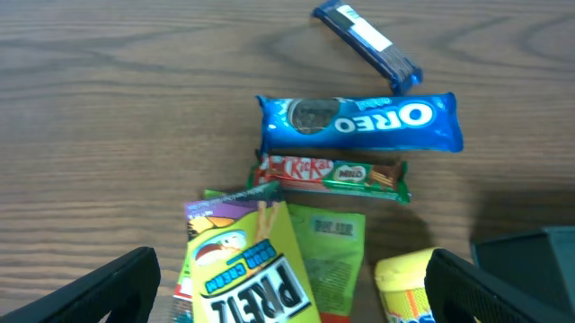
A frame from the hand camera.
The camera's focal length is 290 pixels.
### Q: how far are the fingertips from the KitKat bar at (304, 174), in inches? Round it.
roughly 6 inches

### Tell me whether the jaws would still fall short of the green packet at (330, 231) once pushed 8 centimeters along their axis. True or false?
true

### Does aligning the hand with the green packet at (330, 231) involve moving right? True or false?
true

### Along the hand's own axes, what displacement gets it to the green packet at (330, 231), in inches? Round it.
right 1 inch; down 4 inches; forward 5 inches

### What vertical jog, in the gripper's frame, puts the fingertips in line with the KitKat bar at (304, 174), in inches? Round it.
down 2 inches

